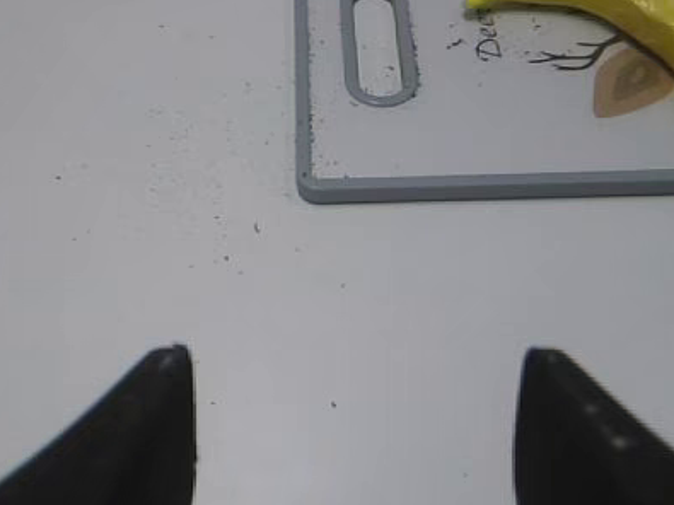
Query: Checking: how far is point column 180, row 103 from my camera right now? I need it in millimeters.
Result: Roughly 458 mm
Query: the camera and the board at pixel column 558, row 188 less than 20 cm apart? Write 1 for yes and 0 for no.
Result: 0
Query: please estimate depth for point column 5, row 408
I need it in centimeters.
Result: Roughly 35.9 cm
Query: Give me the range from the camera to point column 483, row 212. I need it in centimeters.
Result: Roughly 40.8 cm
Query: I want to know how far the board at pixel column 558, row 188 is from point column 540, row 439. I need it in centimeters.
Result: Roughly 31.7 cm
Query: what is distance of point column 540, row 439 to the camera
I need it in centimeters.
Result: Roughly 10.9 cm
